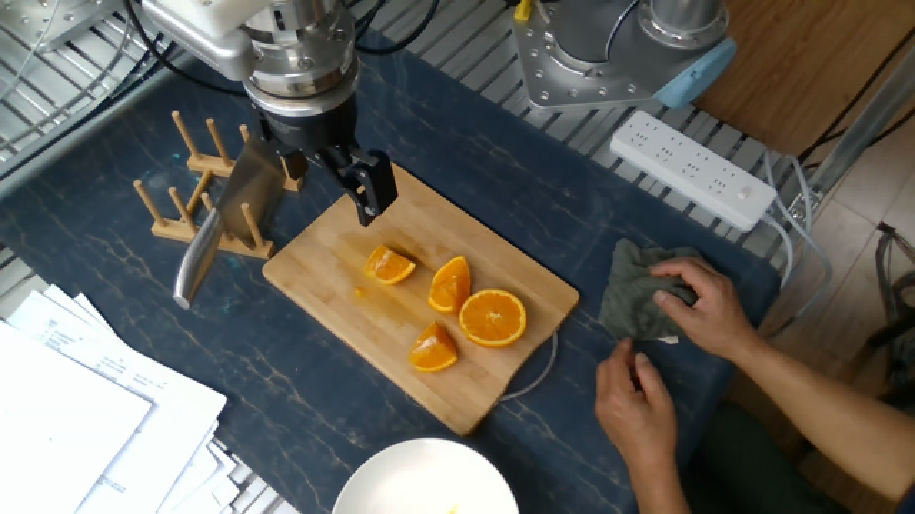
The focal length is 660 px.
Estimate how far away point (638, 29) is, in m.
0.871
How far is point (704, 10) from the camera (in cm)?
78.6
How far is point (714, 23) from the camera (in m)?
0.810
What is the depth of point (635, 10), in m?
0.888
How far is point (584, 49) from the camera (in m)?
0.974
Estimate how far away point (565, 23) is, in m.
0.967
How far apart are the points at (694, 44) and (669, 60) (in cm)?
3.7
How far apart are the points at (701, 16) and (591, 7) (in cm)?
17.0
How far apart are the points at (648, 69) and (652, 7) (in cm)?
8.6
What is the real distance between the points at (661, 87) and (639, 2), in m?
0.119
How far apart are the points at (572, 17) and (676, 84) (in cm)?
18.7
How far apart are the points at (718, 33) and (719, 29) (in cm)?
0.6
